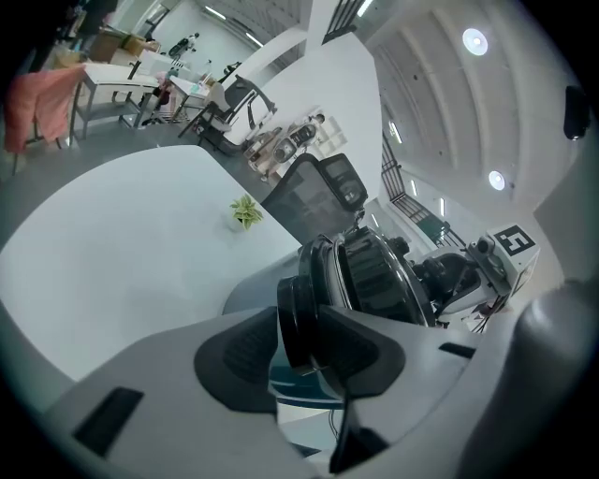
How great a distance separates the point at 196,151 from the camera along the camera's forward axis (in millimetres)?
356

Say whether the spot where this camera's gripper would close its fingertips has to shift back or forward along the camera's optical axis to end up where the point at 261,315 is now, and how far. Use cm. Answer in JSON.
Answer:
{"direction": "back", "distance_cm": 2.6}

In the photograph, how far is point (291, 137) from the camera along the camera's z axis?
8.600ft

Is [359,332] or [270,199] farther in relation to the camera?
[270,199]

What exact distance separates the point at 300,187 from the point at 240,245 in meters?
0.53

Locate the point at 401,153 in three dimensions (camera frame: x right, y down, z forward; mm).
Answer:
(4353, -3419, 4631)

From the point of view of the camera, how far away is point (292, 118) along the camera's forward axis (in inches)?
100.00

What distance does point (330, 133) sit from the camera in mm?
2745

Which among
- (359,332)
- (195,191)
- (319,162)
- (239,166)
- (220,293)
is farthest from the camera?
(239,166)

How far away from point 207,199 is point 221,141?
80.45 inches

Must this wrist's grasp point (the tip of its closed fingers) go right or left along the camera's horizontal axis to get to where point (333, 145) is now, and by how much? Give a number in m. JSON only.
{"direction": "right", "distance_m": 0.836}

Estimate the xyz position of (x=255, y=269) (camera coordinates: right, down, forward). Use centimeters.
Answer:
(-10.1, 8.2, 32.9)

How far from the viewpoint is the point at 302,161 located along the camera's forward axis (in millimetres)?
693

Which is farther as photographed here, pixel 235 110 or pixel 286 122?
pixel 286 122

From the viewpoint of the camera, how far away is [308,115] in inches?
97.51

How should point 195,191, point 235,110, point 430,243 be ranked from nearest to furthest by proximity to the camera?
point 195,191
point 235,110
point 430,243

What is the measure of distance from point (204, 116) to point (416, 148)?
7.42 metres

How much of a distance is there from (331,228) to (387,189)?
5873 mm

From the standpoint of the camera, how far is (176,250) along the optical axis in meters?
0.20

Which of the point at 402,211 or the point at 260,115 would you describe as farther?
the point at 402,211

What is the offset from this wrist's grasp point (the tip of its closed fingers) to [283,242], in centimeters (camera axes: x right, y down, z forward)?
(-5.8, -2.9, 39.3)

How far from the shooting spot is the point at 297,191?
757 mm

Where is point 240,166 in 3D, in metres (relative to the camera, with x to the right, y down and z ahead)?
(-0.953, -1.155, 2.150)

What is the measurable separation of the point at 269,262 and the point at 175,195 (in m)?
0.28

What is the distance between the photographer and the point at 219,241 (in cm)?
28.7

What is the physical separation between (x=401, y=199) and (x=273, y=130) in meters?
5.68

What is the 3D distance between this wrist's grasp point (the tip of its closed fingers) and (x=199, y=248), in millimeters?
237
